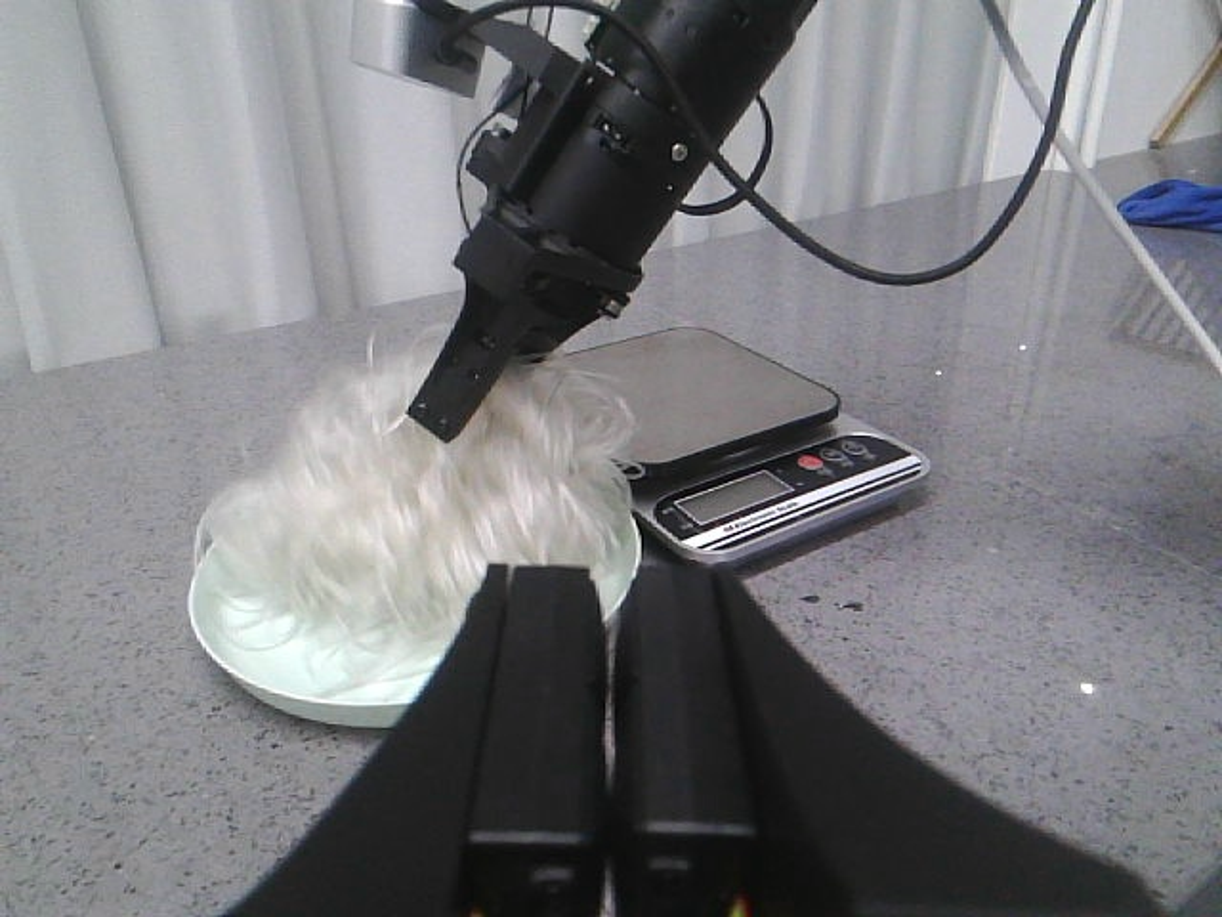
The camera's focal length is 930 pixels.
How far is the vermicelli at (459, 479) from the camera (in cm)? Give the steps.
True size ≈ 17.8 cm
Opposite edges: (235, 584), (622, 403)
Size in pixels = √((622 − 235)² + (584 − 403)²) = 427 px
Distance = focal length × true size / size in pixels = 930 × 17.8 / 427 = 38.8 cm
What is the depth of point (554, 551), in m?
0.36
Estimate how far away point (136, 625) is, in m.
0.39
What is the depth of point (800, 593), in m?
0.40
